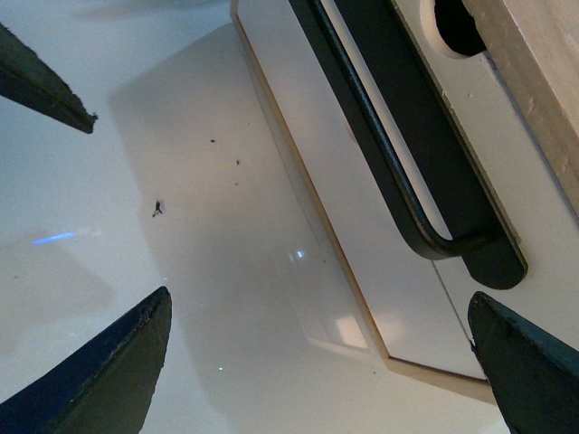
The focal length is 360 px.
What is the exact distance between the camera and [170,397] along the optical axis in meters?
0.256

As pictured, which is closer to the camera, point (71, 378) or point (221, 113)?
point (71, 378)

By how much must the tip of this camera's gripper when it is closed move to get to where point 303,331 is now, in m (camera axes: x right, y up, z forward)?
(0.003, -0.067, 0.192)

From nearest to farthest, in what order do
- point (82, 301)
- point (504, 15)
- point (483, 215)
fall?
point (504, 15)
point (483, 215)
point (82, 301)

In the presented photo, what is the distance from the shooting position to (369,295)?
279 mm

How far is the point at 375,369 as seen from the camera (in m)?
0.301

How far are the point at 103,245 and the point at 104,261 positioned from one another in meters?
0.012

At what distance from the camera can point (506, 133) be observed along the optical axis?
13.0 centimetres

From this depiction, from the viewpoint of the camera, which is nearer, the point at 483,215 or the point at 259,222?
the point at 483,215

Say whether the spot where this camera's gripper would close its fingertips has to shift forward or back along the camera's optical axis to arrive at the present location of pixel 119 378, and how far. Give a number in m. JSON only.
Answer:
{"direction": "back", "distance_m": 0.025}

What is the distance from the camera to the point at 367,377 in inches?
11.70

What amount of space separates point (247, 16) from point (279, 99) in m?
0.073

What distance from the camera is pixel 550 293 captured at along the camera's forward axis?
0.135 m

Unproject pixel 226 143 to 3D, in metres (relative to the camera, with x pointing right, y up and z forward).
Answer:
(-0.055, 0.067, 0.311)

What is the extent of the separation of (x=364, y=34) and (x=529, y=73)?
72 millimetres

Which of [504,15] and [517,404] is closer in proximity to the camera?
[517,404]

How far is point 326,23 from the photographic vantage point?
155 mm

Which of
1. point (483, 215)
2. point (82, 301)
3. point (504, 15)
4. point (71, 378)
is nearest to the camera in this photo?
point (71, 378)

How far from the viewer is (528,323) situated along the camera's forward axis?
0.086 metres

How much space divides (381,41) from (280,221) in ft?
0.582

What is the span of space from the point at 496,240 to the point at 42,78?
0.543 ft

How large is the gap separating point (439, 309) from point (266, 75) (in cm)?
23.1

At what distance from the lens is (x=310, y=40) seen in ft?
0.538

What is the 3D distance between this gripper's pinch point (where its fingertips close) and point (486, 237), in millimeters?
86

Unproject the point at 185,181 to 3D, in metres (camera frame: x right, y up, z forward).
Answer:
(-0.085, 0.033, 0.294)

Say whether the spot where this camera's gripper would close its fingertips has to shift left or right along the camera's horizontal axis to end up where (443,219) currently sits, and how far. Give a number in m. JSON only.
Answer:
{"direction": "right", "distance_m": 0.057}

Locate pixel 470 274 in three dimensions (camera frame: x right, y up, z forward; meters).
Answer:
(0.082, -0.024, 0.163)
